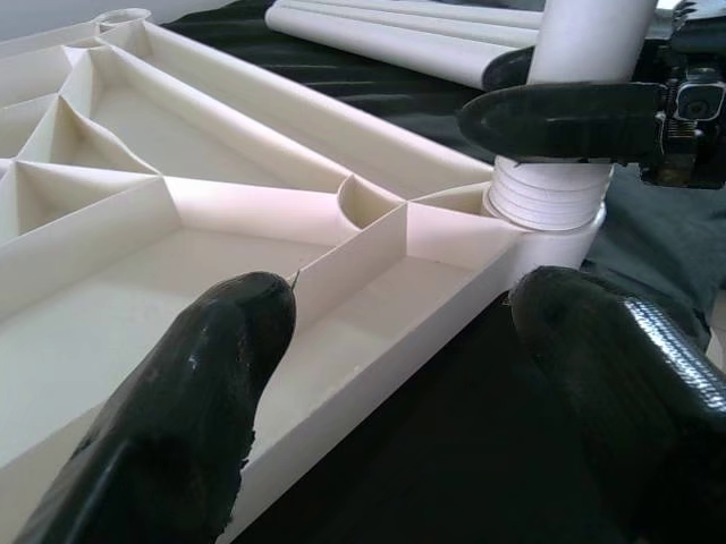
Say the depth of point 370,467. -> 18.3 cm.
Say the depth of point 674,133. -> 14.9 cm.
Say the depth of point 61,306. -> 22.4 cm.
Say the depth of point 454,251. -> 24.3 cm.
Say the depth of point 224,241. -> 26.1 cm.
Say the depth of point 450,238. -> 23.9 cm.
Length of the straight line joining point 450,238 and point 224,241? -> 12.6 cm.
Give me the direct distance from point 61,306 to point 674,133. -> 26.9 cm.
